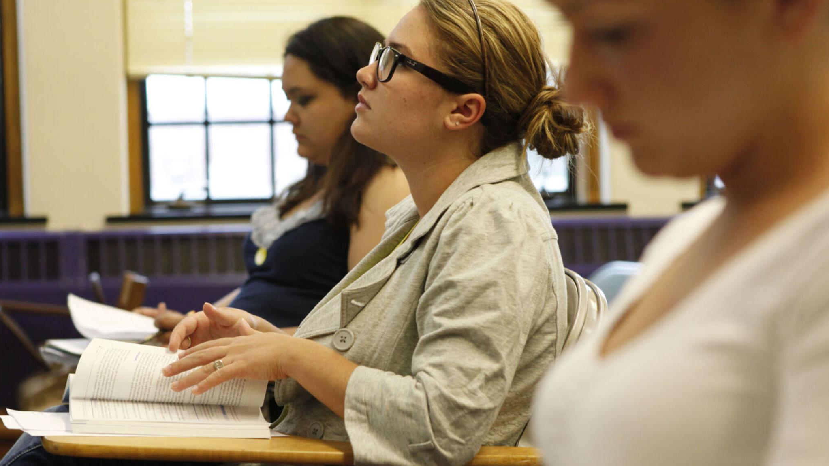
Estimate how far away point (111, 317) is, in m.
3.846
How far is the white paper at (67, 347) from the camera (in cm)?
369.0
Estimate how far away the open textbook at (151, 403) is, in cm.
315.3
